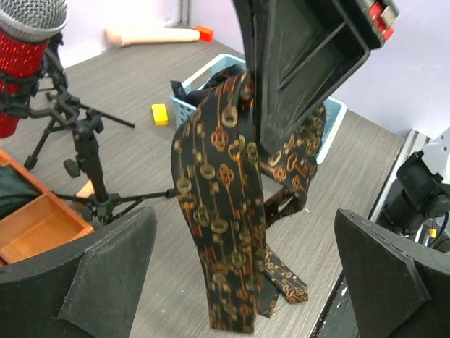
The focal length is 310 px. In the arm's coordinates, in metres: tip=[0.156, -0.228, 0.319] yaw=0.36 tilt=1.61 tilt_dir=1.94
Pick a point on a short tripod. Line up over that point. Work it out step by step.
Short tripod: pixel (103, 202)
Going straight down, the gripper lands at: (225, 277)
Offset right in the image ≈ -0.149 m
Offset up in the image ≈ 0.162 m
Image right, in the arm's axes = (cos(yaw), sin(yaw)) = (cos(0.36), sin(0.36)) = (0.936, 0.352)
Image up, in the arm's axes = (-sin(yaw), cos(yaw)) = (-0.352, 0.936)
Move = offset right * image right + offset up * image up = -0.149 * (0.936, 0.352) + 0.162 * (-0.352, 0.936) = (-0.196, 0.099) m
Target = tip + move = (0.156, -0.228) + (-0.196, 0.099) = (-0.040, -0.129) m
Length of the move = sqrt((-0.196)^2 + 0.099^2) = 0.220 m
Lined up to begin with (within 0.02 m)? 0.220 >= 0.02, so no
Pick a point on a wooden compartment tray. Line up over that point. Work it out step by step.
Wooden compartment tray: pixel (43, 224)
Going straight down, the gripper lands at: (225, 277)
Offset right in the image ≈ -0.243 m
Offset up in the image ≈ 0.159 m
Image right, in the arm's axes = (cos(yaw), sin(yaw)) = (cos(0.36), sin(0.36)) = (0.936, 0.352)
Image up, in the arm's axes = (-sin(yaw), cos(yaw)) = (-0.352, 0.936)
Move = offset right * image right + offset up * image up = -0.243 * (0.936, 0.352) + 0.159 * (-0.352, 0.936) = (-0.283, 0.063) m
Target = tip + move = (0.156, -0.228) + (-0.283, 0.063) = (-0.127, -0.165) m
Length of the move = sqrt((-0.283)^2 + 0.063^2) = 0.290 m
Lined up to begin with (within 0.02 m)? 0.290 >= 0.02, so no
